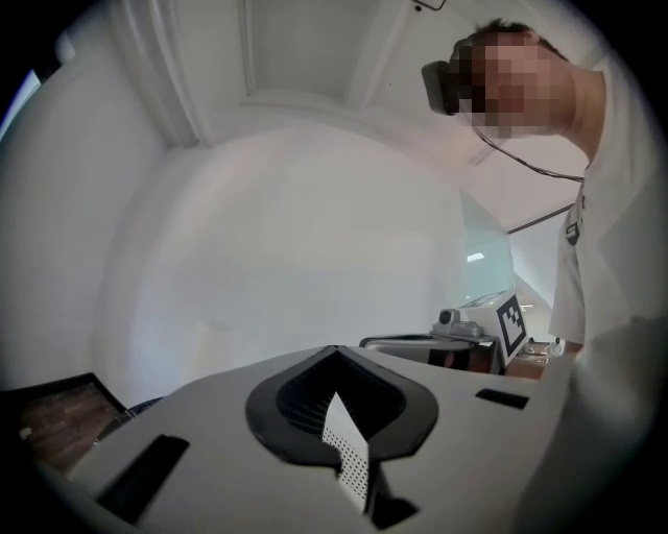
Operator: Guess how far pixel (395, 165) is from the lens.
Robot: ~39.6 in
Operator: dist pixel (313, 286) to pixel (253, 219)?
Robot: ~18.5 in
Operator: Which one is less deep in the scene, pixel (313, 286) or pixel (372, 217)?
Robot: pixel (313, 286)
